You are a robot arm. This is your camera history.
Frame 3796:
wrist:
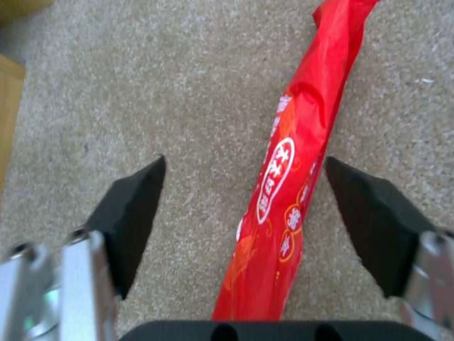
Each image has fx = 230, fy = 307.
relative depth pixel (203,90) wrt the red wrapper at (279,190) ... 9 cm
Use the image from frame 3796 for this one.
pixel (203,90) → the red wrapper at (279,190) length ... 13 cm
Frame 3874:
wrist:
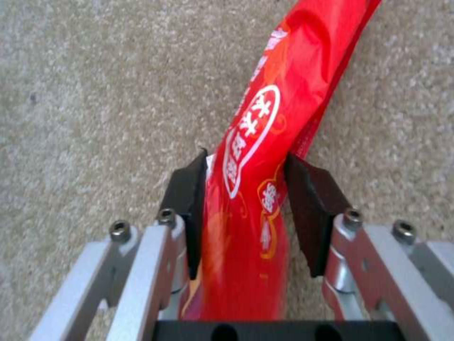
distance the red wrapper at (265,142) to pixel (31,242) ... 20 cm
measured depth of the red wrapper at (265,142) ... 11 cm
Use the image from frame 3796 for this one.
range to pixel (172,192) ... 23 cm
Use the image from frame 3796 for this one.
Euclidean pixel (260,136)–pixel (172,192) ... 9 cm
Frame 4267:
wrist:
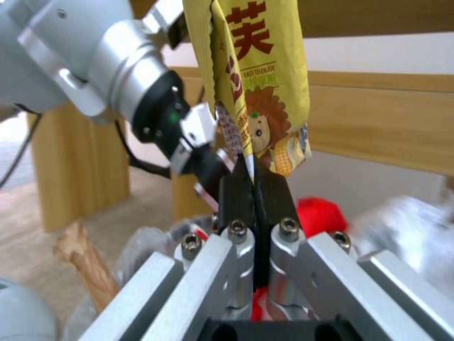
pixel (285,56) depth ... 13 cm
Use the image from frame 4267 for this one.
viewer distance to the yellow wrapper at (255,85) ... 14 cm
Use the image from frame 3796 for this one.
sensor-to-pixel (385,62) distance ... 18 cm
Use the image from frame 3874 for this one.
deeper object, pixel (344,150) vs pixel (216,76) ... pixel (216,76)
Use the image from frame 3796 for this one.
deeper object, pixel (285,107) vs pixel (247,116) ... pixel (247,116)
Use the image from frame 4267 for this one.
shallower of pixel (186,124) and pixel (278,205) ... pixel (278,205)
